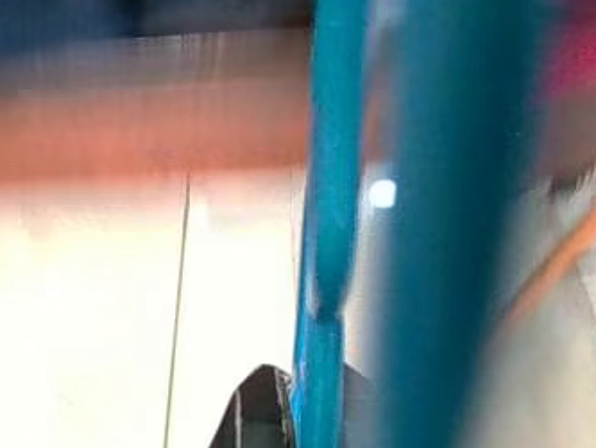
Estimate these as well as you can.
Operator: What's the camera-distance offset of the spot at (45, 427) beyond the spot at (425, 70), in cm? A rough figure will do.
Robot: 83 centimeters.
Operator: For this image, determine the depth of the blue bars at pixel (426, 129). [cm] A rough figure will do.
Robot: 7 centimeters.
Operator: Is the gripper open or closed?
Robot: It isn't clear from this photo whether the gripper is open or closed.
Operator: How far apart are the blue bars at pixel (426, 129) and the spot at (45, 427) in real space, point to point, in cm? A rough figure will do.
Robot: 93 centimeters.
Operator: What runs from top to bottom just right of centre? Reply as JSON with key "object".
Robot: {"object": "blue bar"}
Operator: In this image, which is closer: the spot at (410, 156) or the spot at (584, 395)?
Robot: The spot at (410, 156).
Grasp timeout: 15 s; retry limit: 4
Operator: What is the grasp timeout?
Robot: The grasp timeout is 15 s.
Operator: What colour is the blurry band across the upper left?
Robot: The blurry band across the upper left is reddish-orange.
